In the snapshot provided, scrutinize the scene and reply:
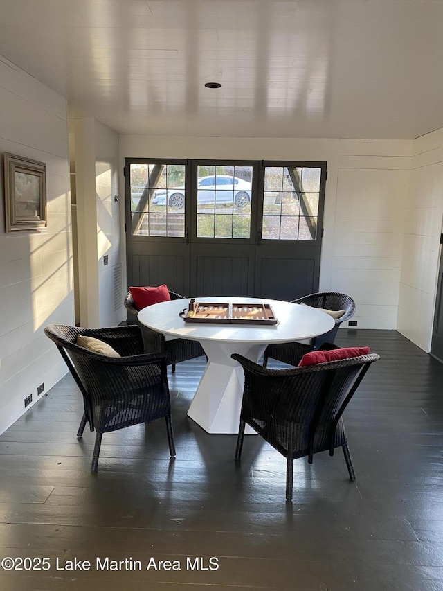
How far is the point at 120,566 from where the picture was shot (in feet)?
6.09

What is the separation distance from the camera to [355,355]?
2262 millimetres

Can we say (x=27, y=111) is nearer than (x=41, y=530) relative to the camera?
No

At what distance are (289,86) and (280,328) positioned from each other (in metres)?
1.89

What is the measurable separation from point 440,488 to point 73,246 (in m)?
4.30

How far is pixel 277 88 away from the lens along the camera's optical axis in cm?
338

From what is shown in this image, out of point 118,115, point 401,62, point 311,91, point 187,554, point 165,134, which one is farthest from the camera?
point 165,134

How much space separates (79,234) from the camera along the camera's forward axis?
4.82 meters

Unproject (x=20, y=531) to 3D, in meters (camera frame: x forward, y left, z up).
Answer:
(2.03, 0.94, -1.10)

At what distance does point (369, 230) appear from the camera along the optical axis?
5.83 metres

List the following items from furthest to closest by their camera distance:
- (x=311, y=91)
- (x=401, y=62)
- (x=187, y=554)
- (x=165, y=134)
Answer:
(x=165, y=134) → (x=311, y=91) → (x=401, y=62) → (x=187, y=554)

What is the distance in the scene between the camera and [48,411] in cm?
325

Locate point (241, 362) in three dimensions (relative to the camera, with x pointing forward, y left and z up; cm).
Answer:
(244, -11, -38)

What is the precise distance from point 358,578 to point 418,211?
458 cm

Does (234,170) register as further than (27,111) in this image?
Yes

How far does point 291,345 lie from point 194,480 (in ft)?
4.81

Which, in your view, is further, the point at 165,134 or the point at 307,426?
the point at 165,134

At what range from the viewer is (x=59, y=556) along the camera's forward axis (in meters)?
1.89

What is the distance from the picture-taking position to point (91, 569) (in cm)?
184

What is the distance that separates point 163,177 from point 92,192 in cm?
131

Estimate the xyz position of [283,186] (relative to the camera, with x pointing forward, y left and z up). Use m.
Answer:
(5.73, -0.82, 1.43)

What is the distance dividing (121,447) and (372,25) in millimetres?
2800

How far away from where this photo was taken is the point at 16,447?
2740mm
